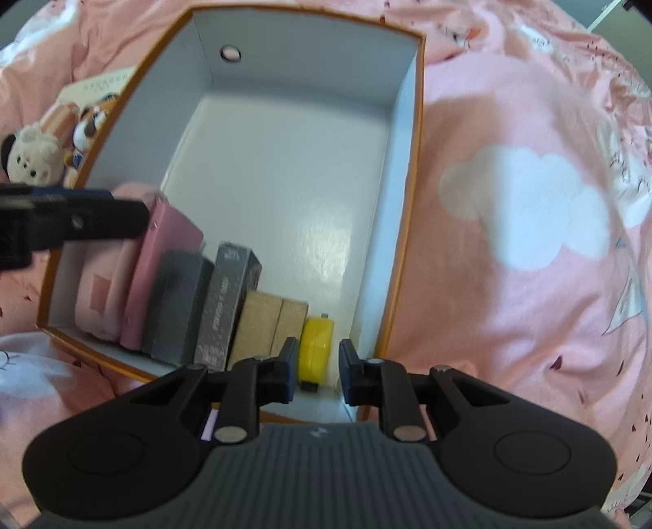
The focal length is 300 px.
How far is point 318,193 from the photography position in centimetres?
27.3

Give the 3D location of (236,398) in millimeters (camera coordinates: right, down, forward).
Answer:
(-22, 32, 73)

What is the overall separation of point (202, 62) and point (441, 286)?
322 millimetres

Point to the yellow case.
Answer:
(316, 339)

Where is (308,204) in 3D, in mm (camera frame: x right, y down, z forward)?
(-10, -63, 271)

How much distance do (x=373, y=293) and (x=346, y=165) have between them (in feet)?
0.460

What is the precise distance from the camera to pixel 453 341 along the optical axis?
7.87 inches

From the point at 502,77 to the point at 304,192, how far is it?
25.6 centimetres

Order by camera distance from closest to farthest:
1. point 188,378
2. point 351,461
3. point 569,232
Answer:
1. point 351,461
2. point 188,378
3. point 569,232

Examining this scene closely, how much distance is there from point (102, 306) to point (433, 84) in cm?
36.1

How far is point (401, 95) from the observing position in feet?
0.796

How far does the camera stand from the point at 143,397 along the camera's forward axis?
6.6 centimetres

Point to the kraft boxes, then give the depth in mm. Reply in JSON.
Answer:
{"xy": [270, 325], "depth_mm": 197}

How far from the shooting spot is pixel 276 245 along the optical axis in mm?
263

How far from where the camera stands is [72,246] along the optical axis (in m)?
0.159

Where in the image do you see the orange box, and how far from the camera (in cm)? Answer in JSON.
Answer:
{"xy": [408, 194], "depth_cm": 16.1}

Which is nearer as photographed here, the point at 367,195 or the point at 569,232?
the point at 569,232

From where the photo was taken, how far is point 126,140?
0.628ft

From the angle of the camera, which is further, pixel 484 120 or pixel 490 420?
pixel 484 120

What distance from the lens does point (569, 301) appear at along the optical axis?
155 millimetres
